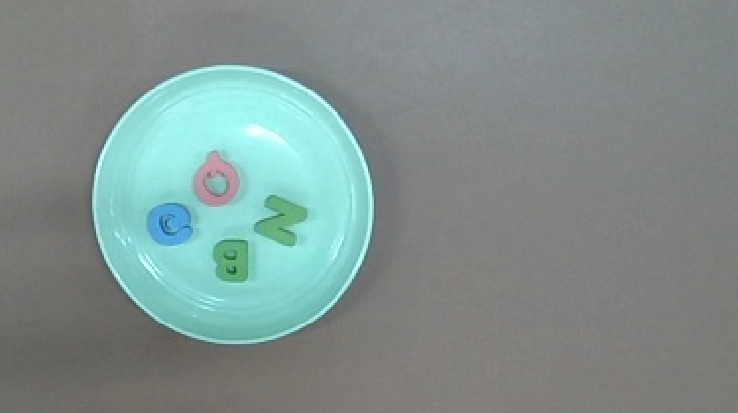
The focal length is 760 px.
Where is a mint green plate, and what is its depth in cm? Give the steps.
Position in the image: (235, 183)
Edge pixels: (133, 106), (331, 303)
Size in pixels = √((331 - 133)² + (303 - 106)²) = 279 px
Physical size ≈ 19.7 cm
Depth = focal length · physical size / size in pixels = 760 · 19.7 / 279 = 53.7 cm
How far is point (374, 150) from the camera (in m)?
0.550
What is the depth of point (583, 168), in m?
0.550
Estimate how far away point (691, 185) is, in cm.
55.1
